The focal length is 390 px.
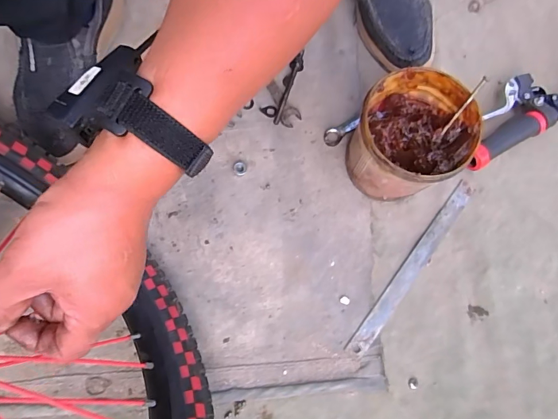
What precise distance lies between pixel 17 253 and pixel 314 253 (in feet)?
1.102

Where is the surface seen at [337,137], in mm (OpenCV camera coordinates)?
(80, -98, 536)

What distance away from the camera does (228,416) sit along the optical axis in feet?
1.450

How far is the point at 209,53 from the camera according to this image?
0.696 ft

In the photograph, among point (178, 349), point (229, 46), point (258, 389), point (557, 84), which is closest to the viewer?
point (229, 46)

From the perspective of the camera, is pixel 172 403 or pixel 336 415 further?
pixel 336 415

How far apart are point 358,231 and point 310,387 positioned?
193mm

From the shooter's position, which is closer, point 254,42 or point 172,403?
point 254,42

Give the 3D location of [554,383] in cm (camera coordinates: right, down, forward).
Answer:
(32.0, 20.2, 45.5)

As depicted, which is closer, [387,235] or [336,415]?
[336,415]

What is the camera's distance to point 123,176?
0.726 ft

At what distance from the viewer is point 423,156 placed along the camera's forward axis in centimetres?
42.0

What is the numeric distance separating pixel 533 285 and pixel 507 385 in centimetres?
12.5

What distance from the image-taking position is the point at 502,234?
501mm

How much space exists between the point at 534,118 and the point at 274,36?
1.460 feet

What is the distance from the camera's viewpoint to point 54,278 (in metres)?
0.218

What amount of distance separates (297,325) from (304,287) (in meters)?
0.045

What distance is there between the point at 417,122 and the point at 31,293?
1.294ft

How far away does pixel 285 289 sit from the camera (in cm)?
47.9

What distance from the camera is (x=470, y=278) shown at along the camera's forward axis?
19.32 inches

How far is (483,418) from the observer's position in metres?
0.445

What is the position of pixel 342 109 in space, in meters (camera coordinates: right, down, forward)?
(0.088, -0.138, 0.541)

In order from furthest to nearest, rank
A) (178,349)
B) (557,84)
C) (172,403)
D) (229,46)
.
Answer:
(557,84)
(178,349)
(172,403)
(229,46)
